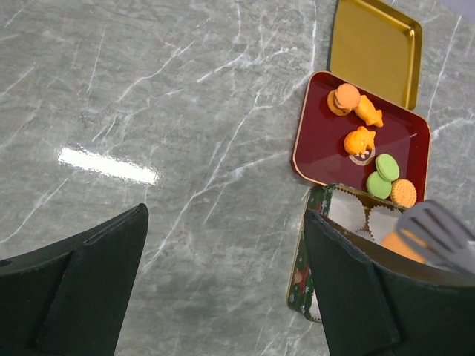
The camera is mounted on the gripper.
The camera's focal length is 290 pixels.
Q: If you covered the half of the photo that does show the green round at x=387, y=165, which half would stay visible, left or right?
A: left
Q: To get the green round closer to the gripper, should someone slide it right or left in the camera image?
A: left
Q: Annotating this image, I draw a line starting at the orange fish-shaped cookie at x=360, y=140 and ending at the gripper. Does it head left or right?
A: left
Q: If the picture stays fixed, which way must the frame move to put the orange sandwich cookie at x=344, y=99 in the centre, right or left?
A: right
